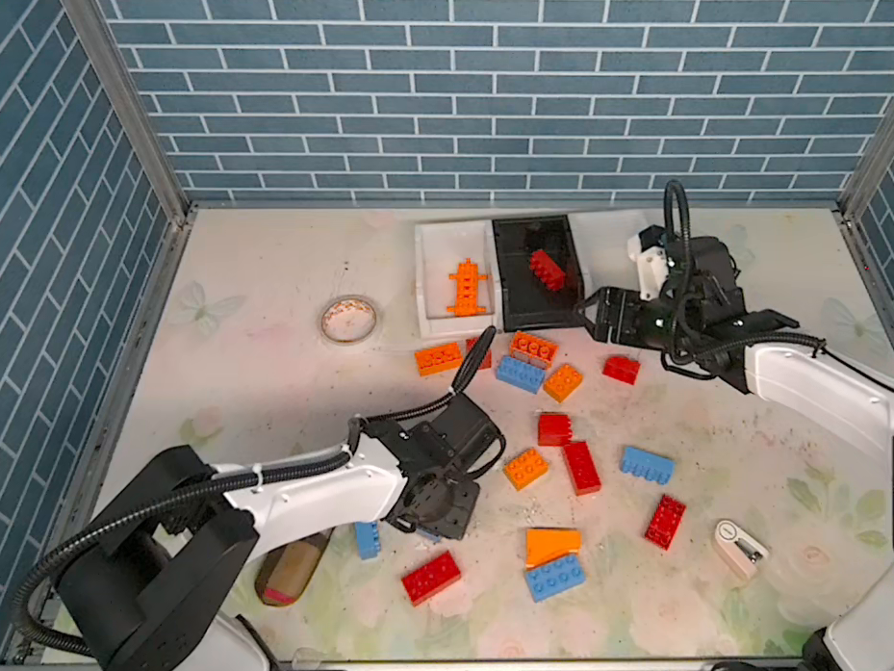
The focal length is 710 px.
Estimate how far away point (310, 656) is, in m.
0.791
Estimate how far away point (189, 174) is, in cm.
123.3
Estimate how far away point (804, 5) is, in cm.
98.4
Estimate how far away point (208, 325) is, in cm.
107.7
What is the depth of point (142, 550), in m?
0.479
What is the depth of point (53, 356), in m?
0.920
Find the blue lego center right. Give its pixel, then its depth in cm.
(644, 464), 91.0 cm
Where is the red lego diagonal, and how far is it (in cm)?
(544, 270), 111.7 cm
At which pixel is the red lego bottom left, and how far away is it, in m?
(424, 580), 0.834 m
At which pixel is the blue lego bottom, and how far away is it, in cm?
(550, 579), 82.8 cm
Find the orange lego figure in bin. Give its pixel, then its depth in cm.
(468, 276), 111.7 cm
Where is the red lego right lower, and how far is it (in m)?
(662, 528), 0.866 m
